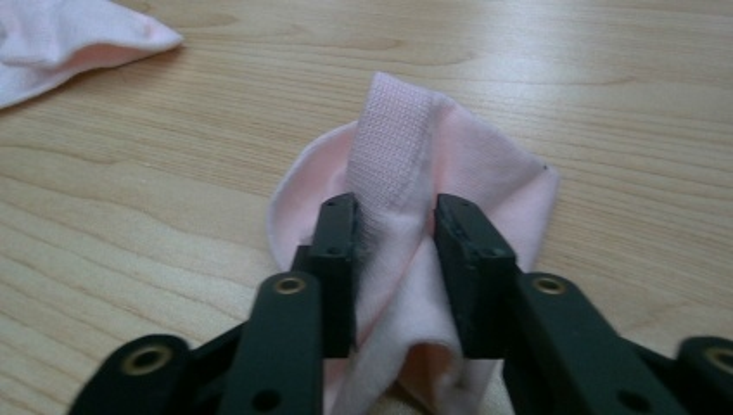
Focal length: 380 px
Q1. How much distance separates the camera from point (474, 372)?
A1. That's 7.9 centimetres.

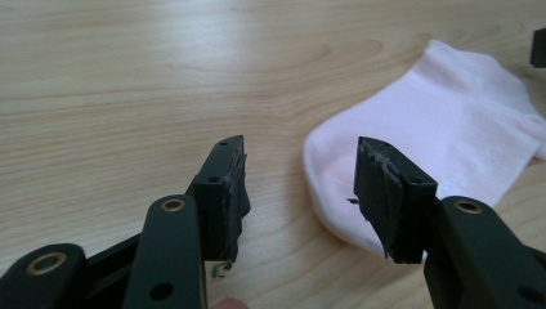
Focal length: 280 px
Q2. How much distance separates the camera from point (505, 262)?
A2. That's 5.2 centimetres.

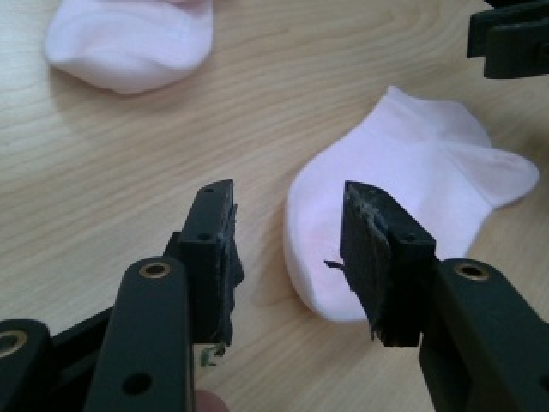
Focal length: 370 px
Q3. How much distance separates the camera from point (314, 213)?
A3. That's 15.0 centimetres.

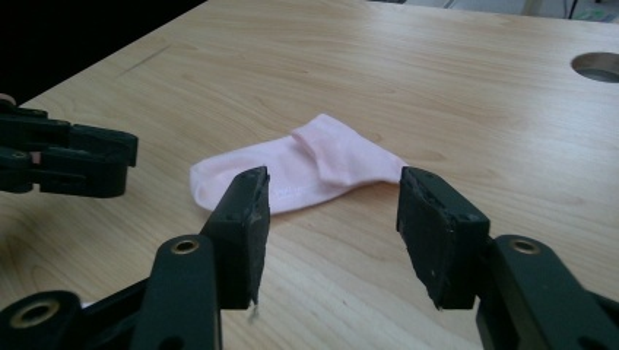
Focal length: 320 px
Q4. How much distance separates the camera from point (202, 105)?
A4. That's 32.9 centimetres.

